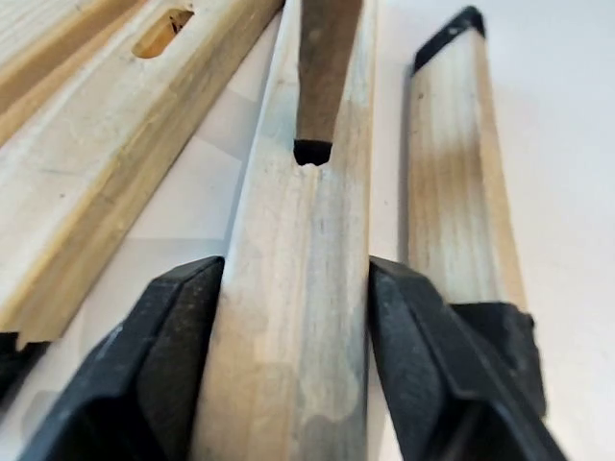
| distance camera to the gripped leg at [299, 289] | 8.5 centimetres. |
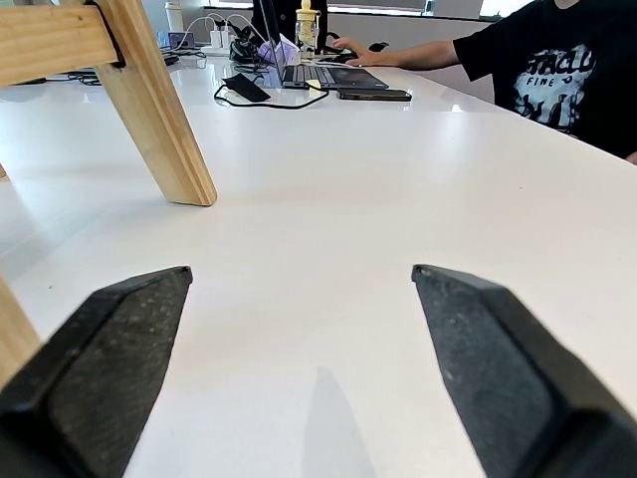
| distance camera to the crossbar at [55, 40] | 13.6 centimetres. |
